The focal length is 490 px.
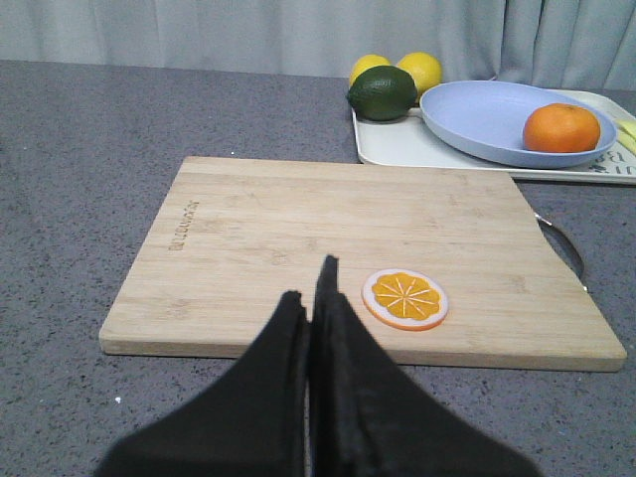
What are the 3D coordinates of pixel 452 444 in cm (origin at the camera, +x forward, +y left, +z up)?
(6.2, -1.7, -2.9)

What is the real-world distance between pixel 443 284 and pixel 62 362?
25.4 centimetres

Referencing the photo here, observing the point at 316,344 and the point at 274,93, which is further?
the point at 274,93

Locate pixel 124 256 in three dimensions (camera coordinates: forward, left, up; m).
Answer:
(0.383, 0.152, -0.032)

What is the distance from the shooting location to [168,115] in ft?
2.006

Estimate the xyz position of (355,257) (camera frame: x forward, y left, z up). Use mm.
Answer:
(371, -28, -32)

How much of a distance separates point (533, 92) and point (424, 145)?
0.697 feet

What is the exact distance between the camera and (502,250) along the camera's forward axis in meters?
0.388

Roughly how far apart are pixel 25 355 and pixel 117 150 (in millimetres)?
279

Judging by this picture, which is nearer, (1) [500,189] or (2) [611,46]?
(1) [500,189]

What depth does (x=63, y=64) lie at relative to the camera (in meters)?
0.751

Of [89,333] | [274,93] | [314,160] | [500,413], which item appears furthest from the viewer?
[274,93]

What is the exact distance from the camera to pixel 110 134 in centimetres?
56.0

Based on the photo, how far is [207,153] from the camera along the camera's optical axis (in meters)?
0.533

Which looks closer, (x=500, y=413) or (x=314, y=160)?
(x=500, y=413)

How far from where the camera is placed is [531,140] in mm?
531

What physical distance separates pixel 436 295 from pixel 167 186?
10.95 inches

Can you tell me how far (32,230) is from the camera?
405 millimetres

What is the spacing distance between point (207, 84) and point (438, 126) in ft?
1.151

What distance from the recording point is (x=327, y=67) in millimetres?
764

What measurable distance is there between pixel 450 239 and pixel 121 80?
543 mm

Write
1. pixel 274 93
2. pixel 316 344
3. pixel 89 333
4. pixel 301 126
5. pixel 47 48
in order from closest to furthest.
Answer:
pixel 316 344, pixel 89 333, pixel 301 126, pixel 274 93, pixel 47 48

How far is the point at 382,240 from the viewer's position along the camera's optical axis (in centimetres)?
39.1
